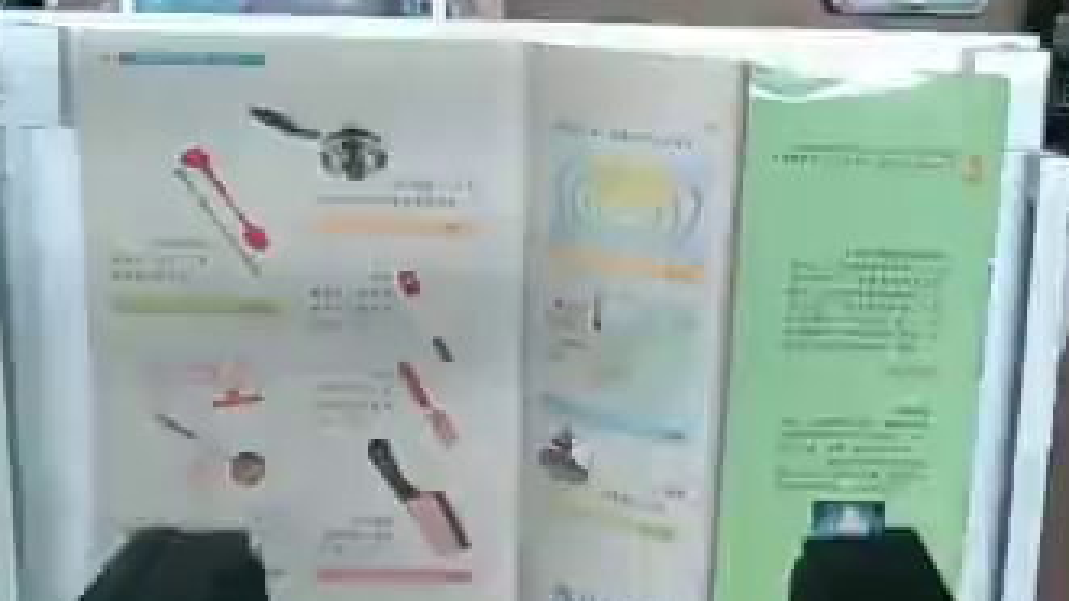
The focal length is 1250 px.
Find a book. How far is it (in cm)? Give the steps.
Position in the image: (524, 334)
Edges: (90, 326), (977, 412)
Size in pixels = √((977 − 90)² + (412 − 326)²) = 891 px
True size ≈ 33.0 cm
Distance = focal length × true size ÷ size in pixels = 1250 × 33.0 ÷ 891 = 46.3 cm
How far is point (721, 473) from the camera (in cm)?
43.1
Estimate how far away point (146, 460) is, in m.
0.485
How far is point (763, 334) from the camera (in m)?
0.421
